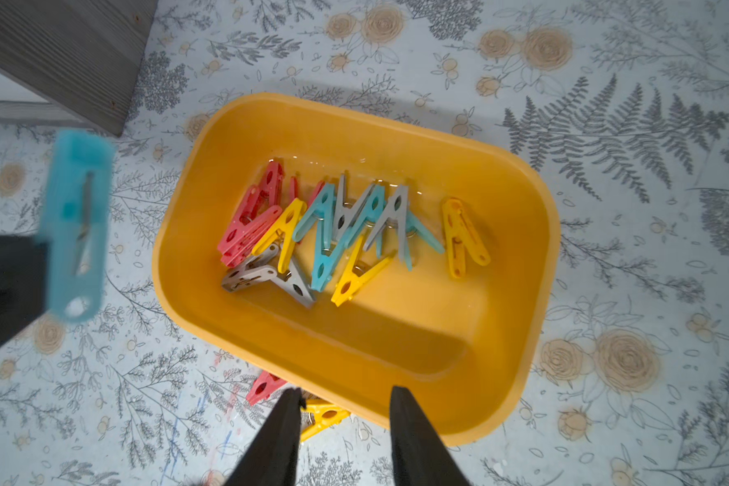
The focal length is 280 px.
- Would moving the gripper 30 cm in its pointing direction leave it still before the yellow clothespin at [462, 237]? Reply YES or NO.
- NO.
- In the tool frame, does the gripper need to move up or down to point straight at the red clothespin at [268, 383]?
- In the gripper frame, the vertical direction toward the red clothespin at [268, 383] is down.
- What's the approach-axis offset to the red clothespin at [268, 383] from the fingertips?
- Roughly 8.9 cm.
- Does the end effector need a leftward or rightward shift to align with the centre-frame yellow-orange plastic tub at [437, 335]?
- That's right.
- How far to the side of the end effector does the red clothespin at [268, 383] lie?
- Estimate: 6.2 cm left.
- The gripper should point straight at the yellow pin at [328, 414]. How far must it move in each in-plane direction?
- 1.4 cm left and 11.6 cm down should do it.
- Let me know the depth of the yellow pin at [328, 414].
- The yellow pin at [328, 414] sits about 21.3 cm away.
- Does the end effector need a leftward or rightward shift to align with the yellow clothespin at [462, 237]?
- Should be right.
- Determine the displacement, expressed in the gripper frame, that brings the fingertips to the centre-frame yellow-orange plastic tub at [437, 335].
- Using the gripper's own axes, the move from the fingertips to the centre-frame yellow-orange plastic tub at [437, 335] is 7.1 cm right, 6.6 cm down and 10.2 cm forward.
